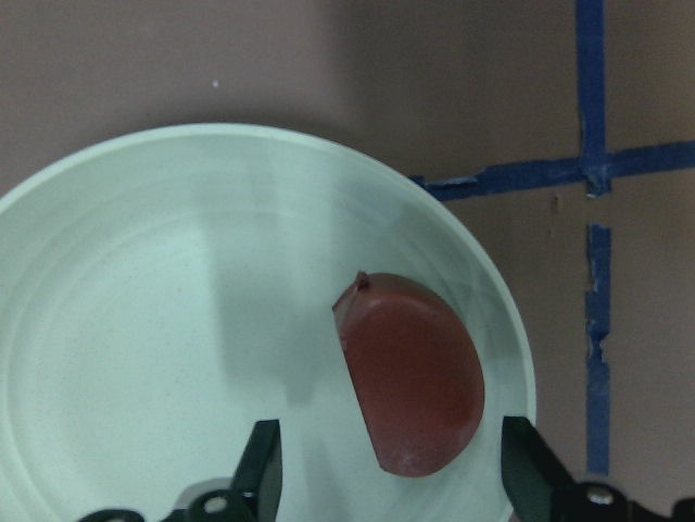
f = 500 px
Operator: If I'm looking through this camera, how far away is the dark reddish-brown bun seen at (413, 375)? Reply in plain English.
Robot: The estimated depth of the dark reddish-brown bun seen at (413, 375) from the camera is 0.148 meters.
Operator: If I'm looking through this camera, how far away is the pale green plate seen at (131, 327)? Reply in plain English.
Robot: The estimated depth of the pale green plate seen at (131, 327) from the camera is 0.173 meters.
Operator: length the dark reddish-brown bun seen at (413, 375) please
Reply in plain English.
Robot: The object referred to as the dark reddish-brown bun seen at (413, 375) is roughly 0.063 meters long.
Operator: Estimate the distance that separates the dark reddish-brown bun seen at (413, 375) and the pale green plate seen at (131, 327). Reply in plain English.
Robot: The pale green plate seen at (131, 327) lies at a distance from the dark reddish-brown bun seen at (413, 375) of about 0.097 meters.
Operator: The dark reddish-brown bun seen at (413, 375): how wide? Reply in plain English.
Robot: The dark reddish-brown bun seen at (413, 375) has a width of 0.038 meters.
